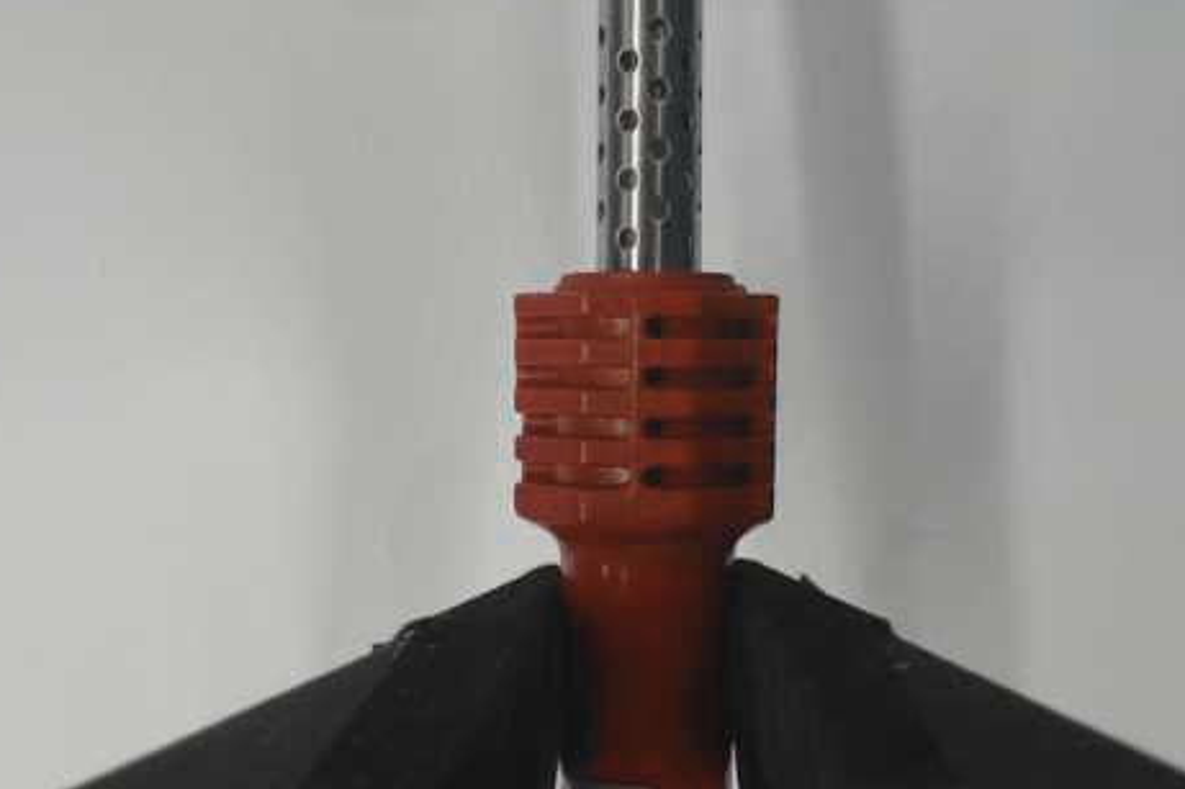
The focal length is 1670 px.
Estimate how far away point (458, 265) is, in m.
0.203
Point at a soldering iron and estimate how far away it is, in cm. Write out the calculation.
Position in the image: (641, 659)
Edges: (515, 487), (772, 487)
Apparent size = 772 − 515 = 257 px
Physical size ≈ 2.4 cm
Depth = focal length × physical size ÷ apparent size = 1670 × 2.4 ÷ 257 = 15.6 cm
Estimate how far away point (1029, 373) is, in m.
0.219
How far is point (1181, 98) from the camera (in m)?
0.209
